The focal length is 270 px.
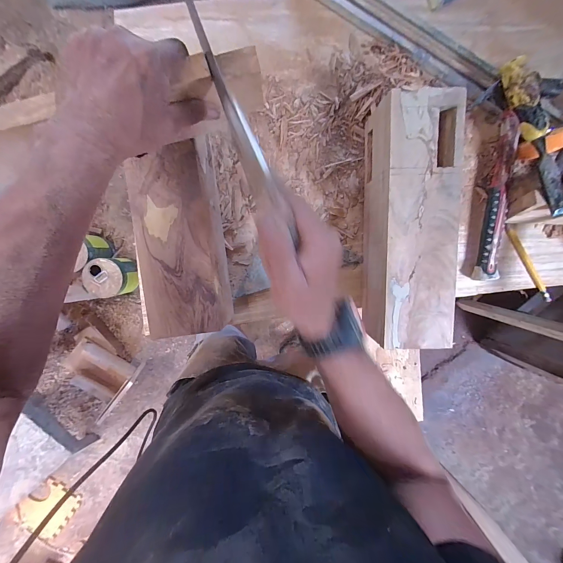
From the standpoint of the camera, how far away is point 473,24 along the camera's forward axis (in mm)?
438

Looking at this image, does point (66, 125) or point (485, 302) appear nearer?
point (66, 125)

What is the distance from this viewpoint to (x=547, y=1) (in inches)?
17.03

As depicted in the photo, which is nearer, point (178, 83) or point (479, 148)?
point (178, 83)

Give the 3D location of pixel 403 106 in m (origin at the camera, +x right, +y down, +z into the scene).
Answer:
(0.162, -0.233, 0.355)

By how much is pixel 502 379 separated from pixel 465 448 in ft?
1.282

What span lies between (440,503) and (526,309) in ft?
3.405

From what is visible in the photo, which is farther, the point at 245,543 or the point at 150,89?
the point at 150,89

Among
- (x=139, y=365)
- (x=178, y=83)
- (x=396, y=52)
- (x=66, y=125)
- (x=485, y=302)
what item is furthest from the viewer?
(x=139, y=365)

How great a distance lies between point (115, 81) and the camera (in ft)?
0.725

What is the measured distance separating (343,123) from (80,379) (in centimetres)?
143.1

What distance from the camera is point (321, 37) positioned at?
442 millimetres

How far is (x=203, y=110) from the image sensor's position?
288mm

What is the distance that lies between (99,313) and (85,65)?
1245 mm

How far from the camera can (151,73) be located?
227mm

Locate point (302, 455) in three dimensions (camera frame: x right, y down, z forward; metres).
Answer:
(0.020, 0.166, 0.254)

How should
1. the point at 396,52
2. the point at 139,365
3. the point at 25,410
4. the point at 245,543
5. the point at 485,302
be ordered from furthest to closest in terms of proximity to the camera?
1. the point at 139,365
2. the point at 485,302
3. the point at 25,410
4. the point at 396,52
5. the point at 245,543

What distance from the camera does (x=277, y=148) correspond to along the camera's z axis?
45.9cm

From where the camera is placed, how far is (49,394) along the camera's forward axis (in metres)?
1.244

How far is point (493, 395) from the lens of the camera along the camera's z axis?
1.312 metres

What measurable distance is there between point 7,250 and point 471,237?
2.004ft

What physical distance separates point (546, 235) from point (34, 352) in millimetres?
741

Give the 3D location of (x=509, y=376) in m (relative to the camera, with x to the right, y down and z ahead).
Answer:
(1.112, 0.466, 1.302)
